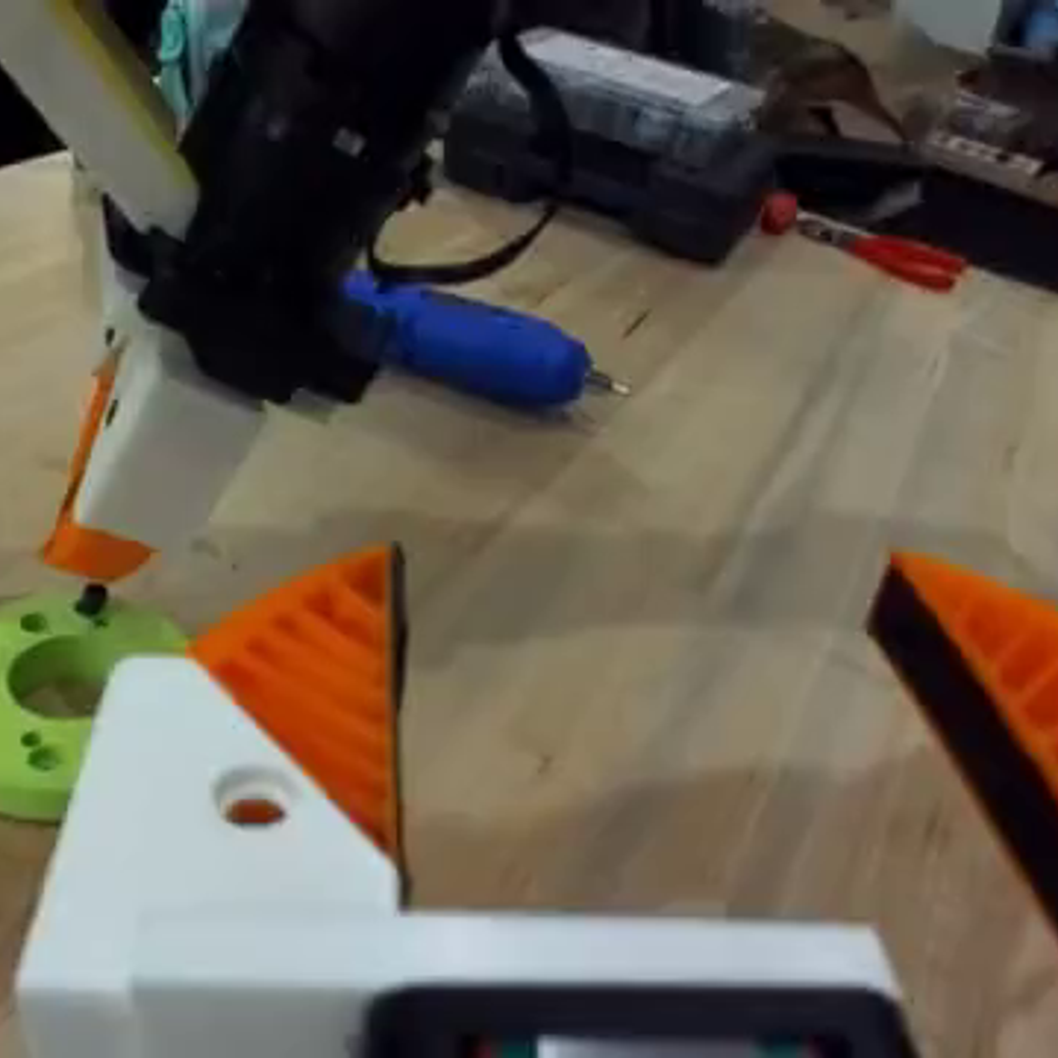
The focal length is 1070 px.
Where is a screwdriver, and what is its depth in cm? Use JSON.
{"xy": [492, 351], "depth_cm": 55.3}
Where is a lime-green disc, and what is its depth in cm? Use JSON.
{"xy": [22, 665], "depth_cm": 35.4}
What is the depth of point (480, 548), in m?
0.472
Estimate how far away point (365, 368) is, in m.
0.284
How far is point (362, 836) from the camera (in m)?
0.139
